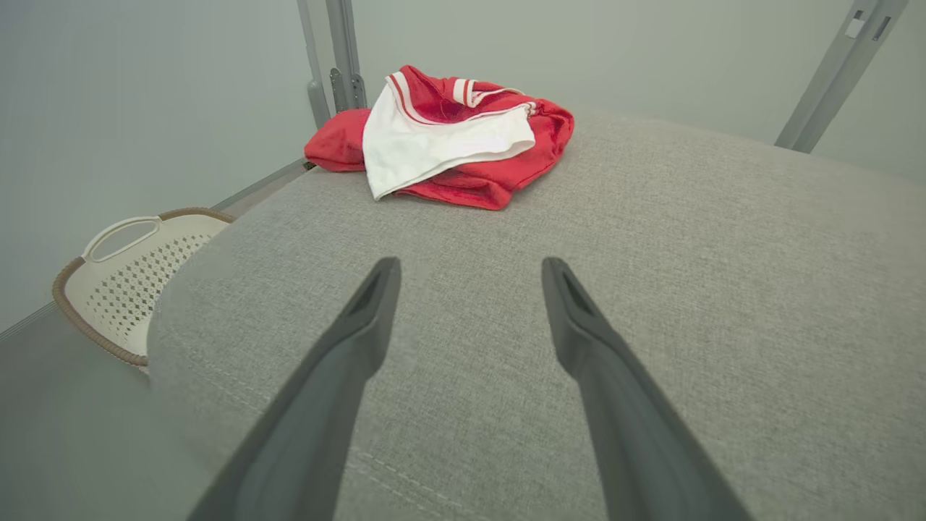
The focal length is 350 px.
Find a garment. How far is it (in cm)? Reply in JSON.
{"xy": [461, 140], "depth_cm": 27.3}
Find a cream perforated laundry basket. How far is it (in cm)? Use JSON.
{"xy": [107, 286], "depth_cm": 51.2}
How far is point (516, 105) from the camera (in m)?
0.32
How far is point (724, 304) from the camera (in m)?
0.20
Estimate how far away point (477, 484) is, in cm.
15.3
